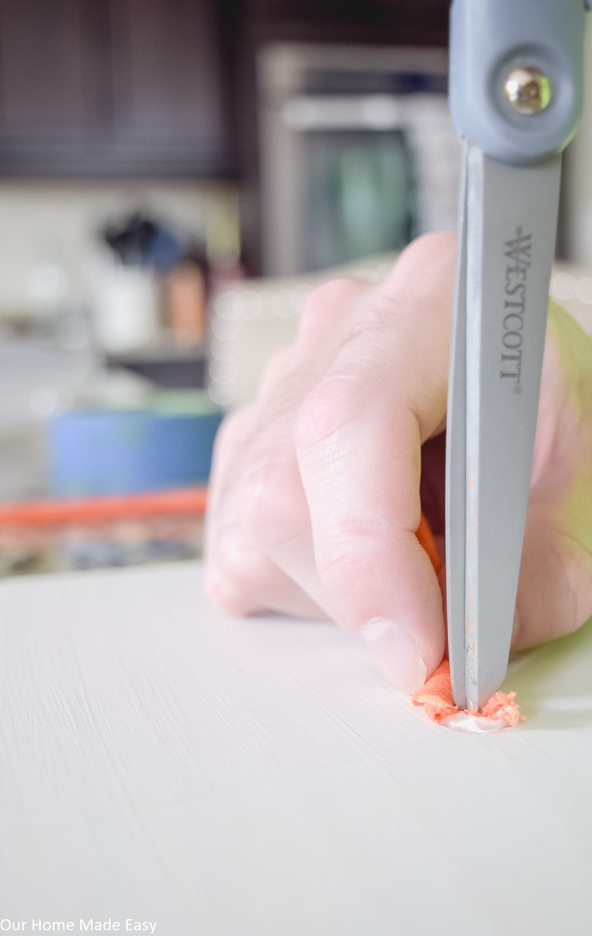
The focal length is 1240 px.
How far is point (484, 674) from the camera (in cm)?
74.2
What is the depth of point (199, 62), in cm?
235.3
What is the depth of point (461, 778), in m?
0.72
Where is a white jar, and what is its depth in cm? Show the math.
Pixel: (126, 309)
Endpoints: (123, 351), (128, 267)
Size in the image = √((128 - 123)² + (351 - 267)²) = 84 px
Real size ≈ 16.0 cm
Distance from the camera = focal length · real size / size in the image = 1240 · 16.0 / 84 = 236.2 cm
